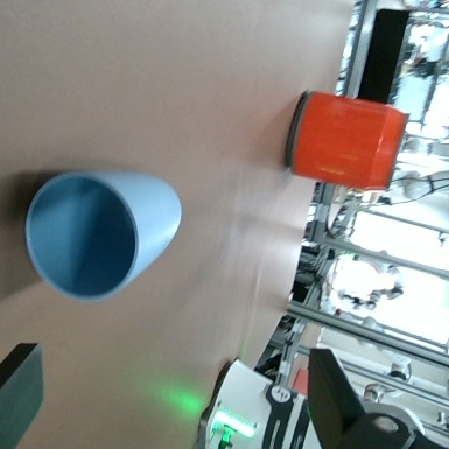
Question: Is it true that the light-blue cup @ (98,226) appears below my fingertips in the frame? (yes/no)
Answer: No.

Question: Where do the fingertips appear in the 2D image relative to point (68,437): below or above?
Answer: Above.

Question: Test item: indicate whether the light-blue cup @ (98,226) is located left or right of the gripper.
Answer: left

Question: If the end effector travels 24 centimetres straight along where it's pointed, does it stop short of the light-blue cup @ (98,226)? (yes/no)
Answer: No.

